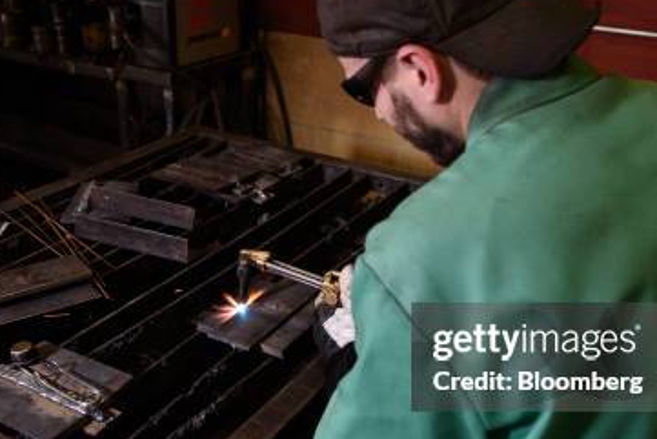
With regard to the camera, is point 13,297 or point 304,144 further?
point 304,144

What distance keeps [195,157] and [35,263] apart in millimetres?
591

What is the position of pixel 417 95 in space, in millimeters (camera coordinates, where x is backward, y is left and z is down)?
(-985, -110, -153)

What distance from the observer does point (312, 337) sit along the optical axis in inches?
56.2

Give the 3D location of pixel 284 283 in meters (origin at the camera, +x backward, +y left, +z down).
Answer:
(-1.58, 0.09, 0.13)

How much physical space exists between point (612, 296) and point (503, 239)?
0.12 metres

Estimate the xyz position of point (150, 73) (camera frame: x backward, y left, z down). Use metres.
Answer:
(-3.04, 0.69, -0.56)

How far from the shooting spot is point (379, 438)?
87 centimetres

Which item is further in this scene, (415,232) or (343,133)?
(343,133)

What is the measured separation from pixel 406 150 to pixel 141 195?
5.69 feet

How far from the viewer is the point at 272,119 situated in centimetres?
364

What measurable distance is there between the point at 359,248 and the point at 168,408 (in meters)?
0.66

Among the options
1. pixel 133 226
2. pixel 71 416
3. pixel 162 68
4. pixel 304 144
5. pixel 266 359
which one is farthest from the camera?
pixel 304 144

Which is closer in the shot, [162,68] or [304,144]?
[162,68]

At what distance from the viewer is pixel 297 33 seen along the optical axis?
344 centimetres

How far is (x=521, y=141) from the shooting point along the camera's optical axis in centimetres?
85

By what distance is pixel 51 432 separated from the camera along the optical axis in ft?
3.70

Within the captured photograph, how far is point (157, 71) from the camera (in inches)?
119

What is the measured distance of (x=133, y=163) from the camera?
6.85 feet

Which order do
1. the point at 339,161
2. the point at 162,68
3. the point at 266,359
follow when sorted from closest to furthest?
the point at 266,359 → the point at 339,161 → the point at 162,68

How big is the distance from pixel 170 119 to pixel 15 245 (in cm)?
145

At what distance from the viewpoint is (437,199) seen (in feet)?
2.72

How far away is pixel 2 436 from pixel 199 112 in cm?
224
